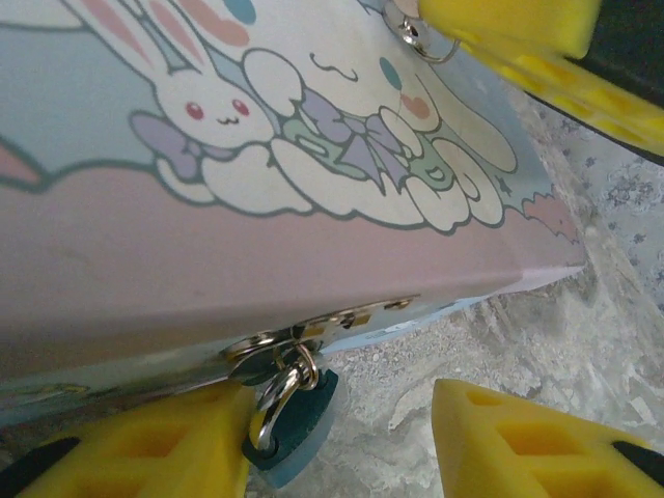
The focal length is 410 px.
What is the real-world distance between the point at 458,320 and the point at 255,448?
138mm

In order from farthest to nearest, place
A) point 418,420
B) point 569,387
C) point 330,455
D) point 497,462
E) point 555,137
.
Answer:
point 555,137
point 569,387
point 418,420
point 330,455
point 497,462

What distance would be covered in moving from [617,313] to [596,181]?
23.8cm

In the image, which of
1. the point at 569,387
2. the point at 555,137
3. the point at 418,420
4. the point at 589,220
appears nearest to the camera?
the point at 418,420

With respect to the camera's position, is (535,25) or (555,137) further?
(555,137)

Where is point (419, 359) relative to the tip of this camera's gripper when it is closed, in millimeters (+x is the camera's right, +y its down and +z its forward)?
(34, 9, 68)

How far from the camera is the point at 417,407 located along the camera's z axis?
148 millimetres

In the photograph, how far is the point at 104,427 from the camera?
68mm

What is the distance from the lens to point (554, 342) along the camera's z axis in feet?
0.813

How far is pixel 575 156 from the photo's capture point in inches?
21.19

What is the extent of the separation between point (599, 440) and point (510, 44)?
73 mm

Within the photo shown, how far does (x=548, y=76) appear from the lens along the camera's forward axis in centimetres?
8.3

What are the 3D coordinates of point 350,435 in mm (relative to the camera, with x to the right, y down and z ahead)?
(6, 58, 125)

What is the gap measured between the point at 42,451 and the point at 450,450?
0.071m

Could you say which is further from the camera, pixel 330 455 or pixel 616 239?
pixel 616 239

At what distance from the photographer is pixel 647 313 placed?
42.4 cm

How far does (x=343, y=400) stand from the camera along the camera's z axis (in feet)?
0.426

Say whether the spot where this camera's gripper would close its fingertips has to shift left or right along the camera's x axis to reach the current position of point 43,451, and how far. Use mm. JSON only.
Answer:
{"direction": "left", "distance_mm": 46}

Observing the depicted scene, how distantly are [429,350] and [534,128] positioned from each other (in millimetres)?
389

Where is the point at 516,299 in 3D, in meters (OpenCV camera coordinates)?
(0.111, 0.030, 0.240)

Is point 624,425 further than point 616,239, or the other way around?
point 616,239

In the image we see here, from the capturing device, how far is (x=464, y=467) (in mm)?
71

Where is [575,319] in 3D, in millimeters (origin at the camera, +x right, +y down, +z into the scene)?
(175, 50, 287)

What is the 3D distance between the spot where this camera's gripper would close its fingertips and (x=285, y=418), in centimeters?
1.8

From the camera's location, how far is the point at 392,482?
0.127 metres

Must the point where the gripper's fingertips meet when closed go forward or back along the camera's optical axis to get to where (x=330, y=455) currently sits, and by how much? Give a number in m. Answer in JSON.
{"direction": "forward", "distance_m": 0.026}

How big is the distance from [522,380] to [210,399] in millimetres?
177
